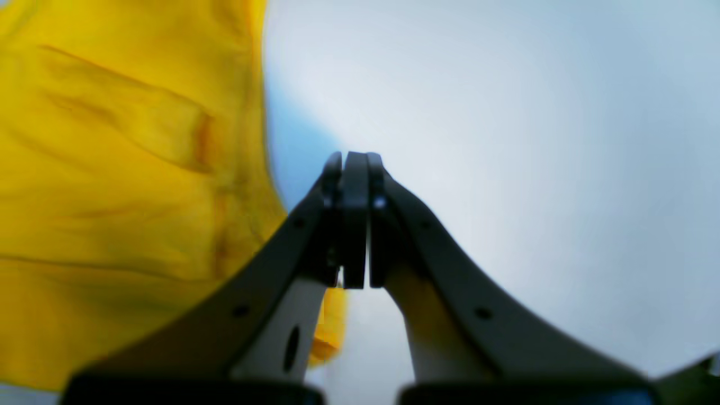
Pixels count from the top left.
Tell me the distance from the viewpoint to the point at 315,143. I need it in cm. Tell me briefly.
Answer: Relative to the camera, the point at 315,143 sits at a depth of 18.7 cm.
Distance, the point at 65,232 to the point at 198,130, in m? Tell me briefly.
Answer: The distance separating the point at 65,232 and the point at 198,130 is roughly 0.091 m.
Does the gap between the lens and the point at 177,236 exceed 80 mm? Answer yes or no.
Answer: yes
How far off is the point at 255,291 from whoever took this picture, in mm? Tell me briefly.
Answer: The depth of the point at 255,291 is 63 mm.
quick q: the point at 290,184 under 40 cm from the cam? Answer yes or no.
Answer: yes
